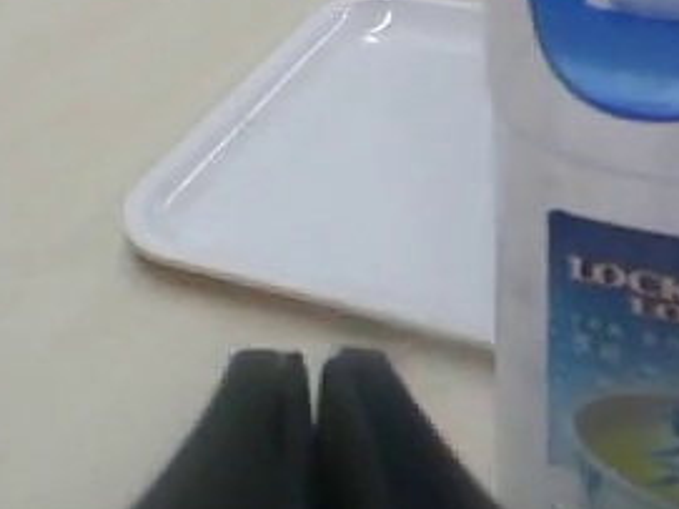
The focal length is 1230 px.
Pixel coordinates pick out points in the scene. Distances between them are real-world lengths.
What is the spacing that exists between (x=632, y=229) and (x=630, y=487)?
5.6cm

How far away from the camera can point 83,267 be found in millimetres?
383

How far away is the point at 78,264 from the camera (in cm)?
38.4

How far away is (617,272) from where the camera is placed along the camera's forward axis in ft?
0.653

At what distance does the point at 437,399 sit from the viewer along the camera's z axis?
1.075ft

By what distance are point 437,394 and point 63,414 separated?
100 millimetres

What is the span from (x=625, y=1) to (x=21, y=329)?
24.7 centimetres

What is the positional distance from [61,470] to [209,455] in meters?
0.226

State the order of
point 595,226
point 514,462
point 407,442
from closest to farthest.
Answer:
point 407,442
point 595,226
point 514,462

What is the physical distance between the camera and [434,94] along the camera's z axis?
452 mm

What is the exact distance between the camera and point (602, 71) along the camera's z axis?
0.529ft

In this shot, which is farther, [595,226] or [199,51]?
[199,51]

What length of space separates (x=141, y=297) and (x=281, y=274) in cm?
4.3

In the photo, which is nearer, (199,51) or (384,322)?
(384,322)

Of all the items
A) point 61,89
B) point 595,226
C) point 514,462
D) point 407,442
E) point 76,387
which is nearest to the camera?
point 407,442

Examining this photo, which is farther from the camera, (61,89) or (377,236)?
(61,89)

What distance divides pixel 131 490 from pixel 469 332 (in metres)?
0.100

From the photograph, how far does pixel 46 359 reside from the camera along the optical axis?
0.351m

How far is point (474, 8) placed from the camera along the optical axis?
50.0 centimetres

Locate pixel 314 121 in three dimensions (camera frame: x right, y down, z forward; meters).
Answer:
(-0.009, -0.048, 0.442)

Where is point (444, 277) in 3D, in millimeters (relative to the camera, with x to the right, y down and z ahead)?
(31, 7, 366)

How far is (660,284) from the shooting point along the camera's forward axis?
0.197 m

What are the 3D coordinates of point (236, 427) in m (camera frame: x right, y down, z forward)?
(-0.009, 0.015, 0.109)
